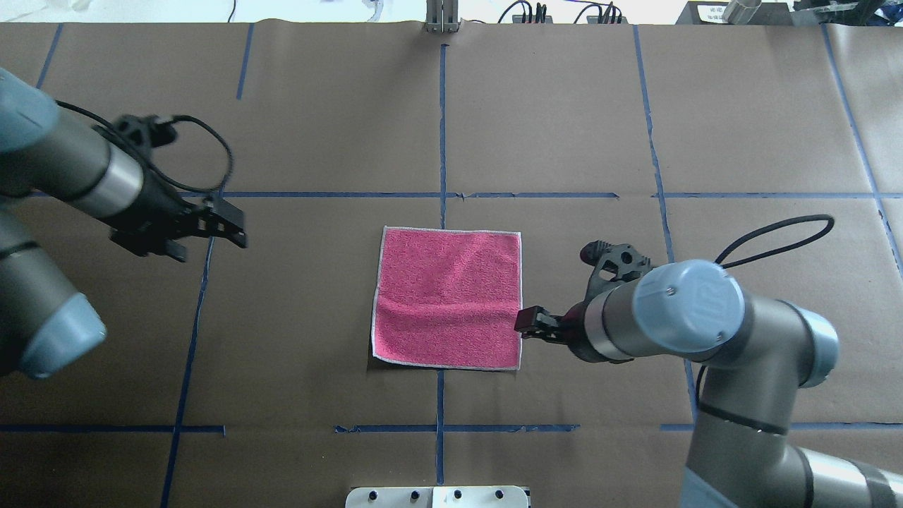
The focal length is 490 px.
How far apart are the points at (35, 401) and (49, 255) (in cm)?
24.7
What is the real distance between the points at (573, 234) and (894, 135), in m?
0.664
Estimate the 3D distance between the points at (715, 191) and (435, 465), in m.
0.685
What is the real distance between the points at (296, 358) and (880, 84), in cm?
123.6
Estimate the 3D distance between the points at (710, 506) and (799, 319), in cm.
18.5
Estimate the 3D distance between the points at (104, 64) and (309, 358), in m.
0.748
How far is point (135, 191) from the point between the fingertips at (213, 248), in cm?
18.5
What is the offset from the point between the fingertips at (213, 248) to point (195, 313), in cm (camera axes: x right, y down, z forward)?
-9.2, 10.6, 13.0
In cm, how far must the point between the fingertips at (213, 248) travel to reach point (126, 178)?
20.2
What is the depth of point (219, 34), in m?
1.024
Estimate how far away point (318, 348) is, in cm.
79.7
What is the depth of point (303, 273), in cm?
84.5
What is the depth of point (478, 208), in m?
0.890
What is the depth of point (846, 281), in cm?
85.0
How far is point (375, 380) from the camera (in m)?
0.781
